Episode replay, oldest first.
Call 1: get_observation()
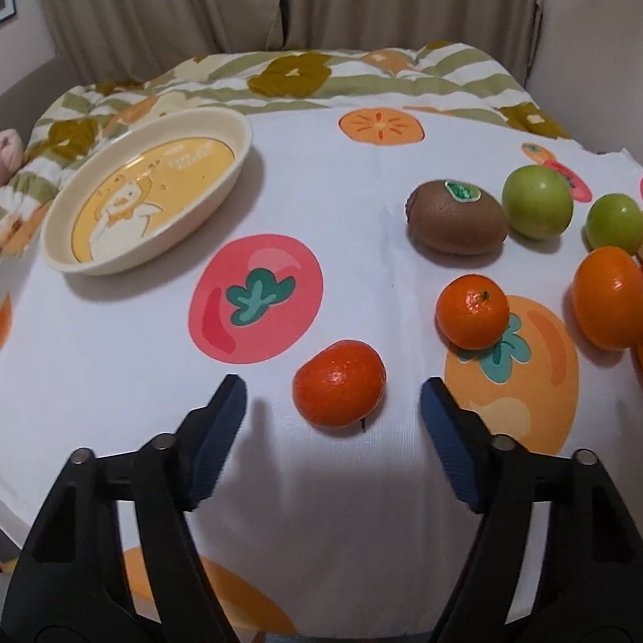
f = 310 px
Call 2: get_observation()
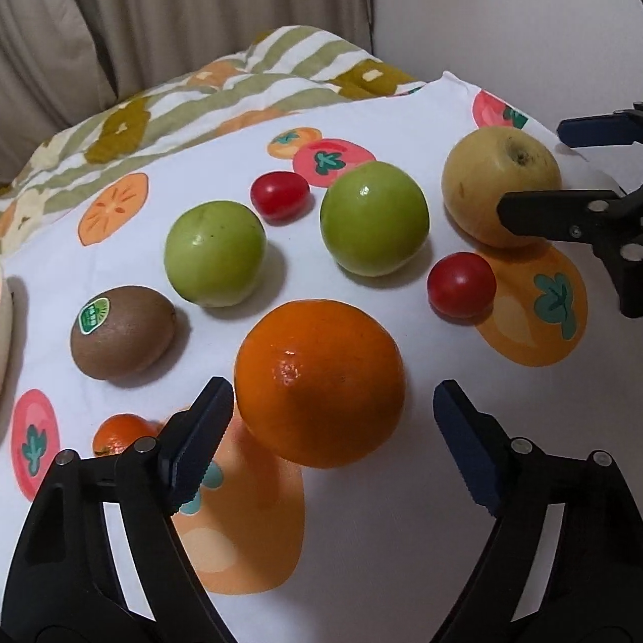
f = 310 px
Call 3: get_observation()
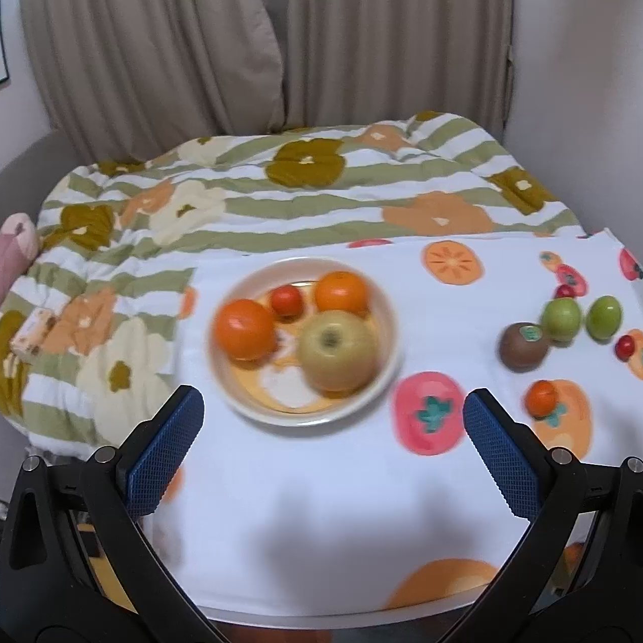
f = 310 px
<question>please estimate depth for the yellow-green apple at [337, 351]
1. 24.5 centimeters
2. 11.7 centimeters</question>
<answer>1</answer>
